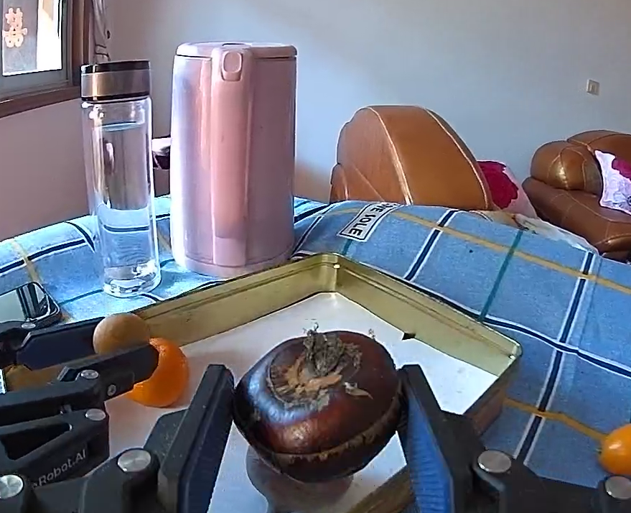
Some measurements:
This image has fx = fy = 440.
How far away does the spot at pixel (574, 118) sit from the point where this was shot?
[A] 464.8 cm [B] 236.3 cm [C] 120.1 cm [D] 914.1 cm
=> B
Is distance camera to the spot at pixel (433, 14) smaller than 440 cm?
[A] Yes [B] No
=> A
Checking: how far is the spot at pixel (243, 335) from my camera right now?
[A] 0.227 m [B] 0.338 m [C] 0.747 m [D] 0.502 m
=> B
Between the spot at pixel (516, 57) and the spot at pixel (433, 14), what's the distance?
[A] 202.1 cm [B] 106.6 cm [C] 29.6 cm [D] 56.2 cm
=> D
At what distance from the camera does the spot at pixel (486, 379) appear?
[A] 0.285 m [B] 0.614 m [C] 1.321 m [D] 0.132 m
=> A
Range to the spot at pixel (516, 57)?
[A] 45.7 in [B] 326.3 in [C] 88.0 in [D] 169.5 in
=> C
